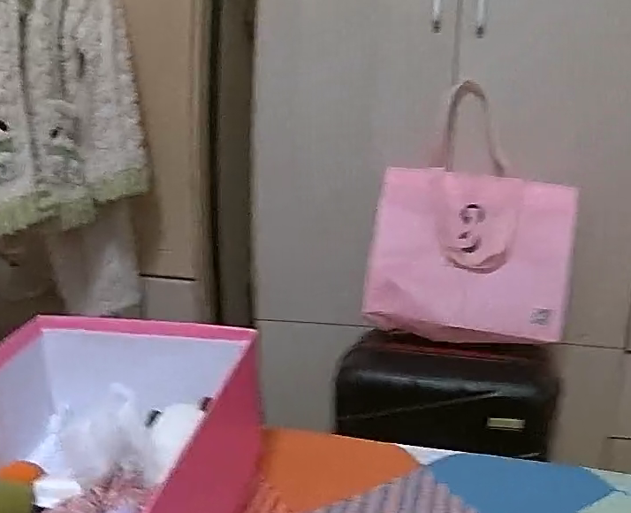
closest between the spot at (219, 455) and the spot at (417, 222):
spot at (219, 455)
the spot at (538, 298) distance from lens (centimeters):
96.7
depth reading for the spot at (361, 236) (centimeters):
116.5
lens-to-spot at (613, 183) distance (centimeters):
103.8
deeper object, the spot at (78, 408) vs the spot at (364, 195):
spot at (364, 195)
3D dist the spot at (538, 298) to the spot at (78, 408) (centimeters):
69.7
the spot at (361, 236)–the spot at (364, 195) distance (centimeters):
7.3
